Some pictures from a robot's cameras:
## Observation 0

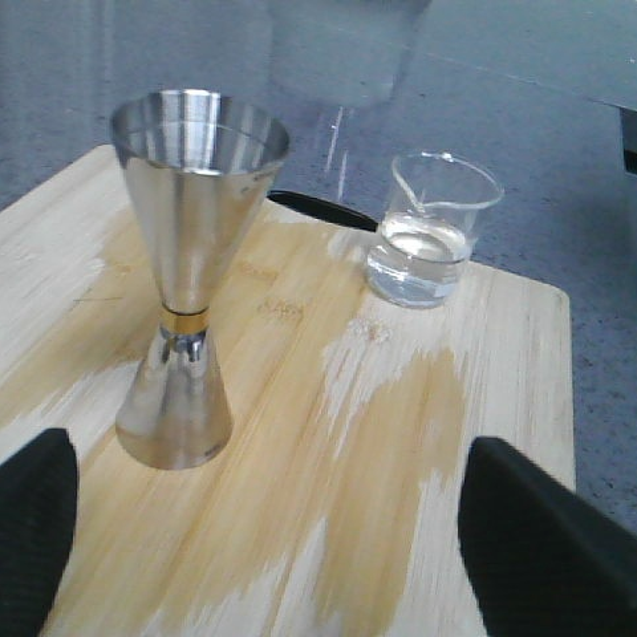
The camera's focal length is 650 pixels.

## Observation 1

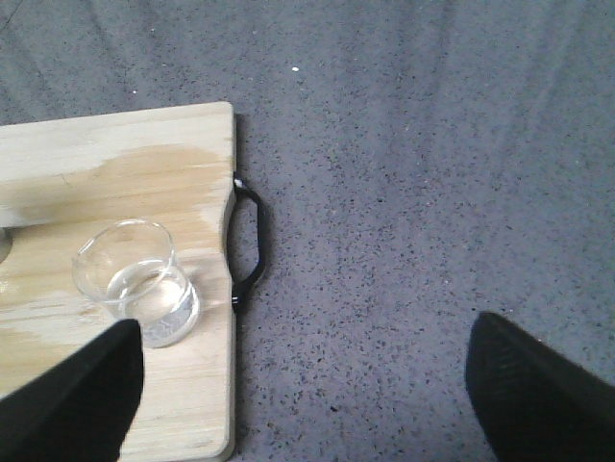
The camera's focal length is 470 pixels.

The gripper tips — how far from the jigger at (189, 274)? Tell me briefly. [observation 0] About 0.076 m from the jigger at (189, 274).
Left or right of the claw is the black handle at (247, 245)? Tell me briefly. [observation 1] From what I can see, left.
